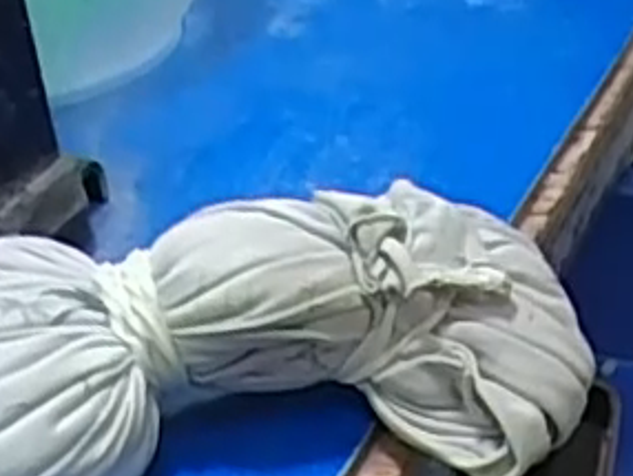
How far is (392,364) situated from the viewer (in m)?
0.249

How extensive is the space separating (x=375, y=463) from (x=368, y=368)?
0.021 metres

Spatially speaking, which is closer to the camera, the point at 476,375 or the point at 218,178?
the point at 476,375

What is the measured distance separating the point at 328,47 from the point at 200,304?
178 millimetres

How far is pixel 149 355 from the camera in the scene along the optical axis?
9.41 inches

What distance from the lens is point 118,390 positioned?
233 mm

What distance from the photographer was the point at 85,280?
0.801 ft

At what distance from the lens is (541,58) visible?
1.231 ft

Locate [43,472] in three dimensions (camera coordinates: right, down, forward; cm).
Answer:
(-5.0, 4.3, 22.3)

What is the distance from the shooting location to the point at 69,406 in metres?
0.225

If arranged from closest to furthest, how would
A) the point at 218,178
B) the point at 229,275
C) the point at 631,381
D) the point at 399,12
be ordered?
the point at 229,275
the point at 218,178
the point at 399,12
the point at 631,381

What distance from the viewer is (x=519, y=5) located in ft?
1.352

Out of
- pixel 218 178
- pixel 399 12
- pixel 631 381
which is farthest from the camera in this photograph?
pixel 631 381

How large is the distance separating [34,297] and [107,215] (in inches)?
3.79

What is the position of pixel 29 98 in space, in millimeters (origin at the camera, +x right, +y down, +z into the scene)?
(-72, -35, 311)

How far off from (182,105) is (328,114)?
0.147 feet

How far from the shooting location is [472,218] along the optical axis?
10.16 inches

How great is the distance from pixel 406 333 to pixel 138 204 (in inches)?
4.54

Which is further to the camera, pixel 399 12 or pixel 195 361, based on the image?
pixel 399 12

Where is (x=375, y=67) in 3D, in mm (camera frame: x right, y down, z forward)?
(17, -51, 380)

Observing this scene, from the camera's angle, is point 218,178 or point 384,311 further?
point 218,178

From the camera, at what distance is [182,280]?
0.782 ft

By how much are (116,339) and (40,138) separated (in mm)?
98
